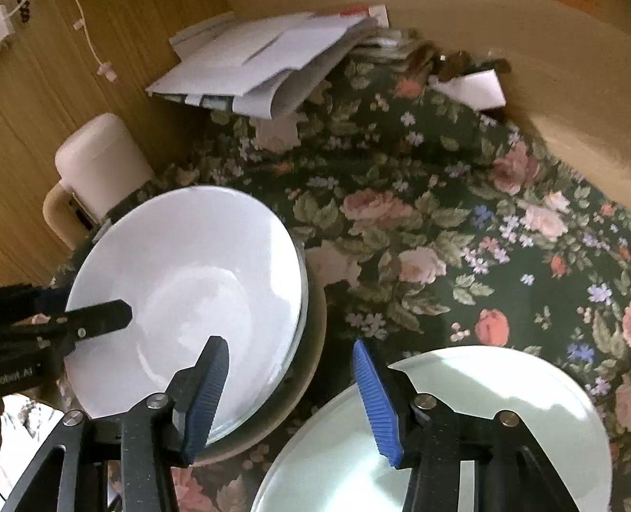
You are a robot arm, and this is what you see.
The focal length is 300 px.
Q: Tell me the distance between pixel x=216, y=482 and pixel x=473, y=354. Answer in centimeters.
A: 16.0 centimeters
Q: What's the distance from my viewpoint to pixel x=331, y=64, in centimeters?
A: 19.7 centimeters
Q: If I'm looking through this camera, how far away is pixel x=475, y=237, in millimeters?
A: 211 millimeters
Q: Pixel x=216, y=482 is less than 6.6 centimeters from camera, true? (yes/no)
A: no
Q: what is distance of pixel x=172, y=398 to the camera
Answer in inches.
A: 2.8 inches
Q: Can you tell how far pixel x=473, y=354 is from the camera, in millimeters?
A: 125 millimeters
